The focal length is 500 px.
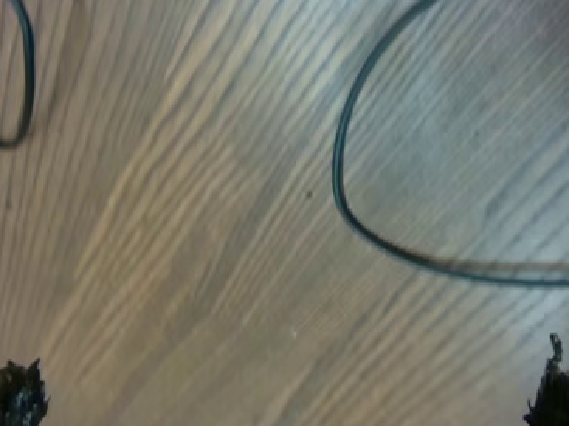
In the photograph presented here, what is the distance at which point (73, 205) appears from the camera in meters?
0.321

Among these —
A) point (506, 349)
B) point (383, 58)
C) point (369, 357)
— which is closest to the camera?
point (383, 58)

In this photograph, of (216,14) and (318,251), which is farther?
(318,251)

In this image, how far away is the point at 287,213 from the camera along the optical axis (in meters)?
0.273

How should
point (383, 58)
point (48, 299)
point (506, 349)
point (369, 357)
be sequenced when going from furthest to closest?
point (48, 299) > point (369, 357) > point (506, 349) > point (383, 58)

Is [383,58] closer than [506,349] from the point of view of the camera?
Yes

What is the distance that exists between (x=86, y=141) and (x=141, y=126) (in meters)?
0.042

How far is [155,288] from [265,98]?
15.7 centimetres

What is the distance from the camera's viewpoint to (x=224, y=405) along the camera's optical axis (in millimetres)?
367

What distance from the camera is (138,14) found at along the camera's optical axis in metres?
0.248

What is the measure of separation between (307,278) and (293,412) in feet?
0.383

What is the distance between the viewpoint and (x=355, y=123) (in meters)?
0.238

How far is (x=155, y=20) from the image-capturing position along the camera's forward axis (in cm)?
24.6

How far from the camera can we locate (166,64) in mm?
255

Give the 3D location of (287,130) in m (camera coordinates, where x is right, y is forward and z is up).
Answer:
(0.002, 0.251, 0.041)

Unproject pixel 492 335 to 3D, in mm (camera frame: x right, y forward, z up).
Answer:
(112, 269, -66)

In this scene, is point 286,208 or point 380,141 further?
point 286,208

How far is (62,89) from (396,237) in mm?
201

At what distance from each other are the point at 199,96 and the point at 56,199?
0.132m

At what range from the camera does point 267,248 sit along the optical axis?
0.289 metres

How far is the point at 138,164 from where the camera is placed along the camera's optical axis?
0.952 ft

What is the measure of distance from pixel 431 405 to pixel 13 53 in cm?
31.9

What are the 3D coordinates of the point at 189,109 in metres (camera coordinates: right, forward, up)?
(-0.049, 0.263, 0.054)
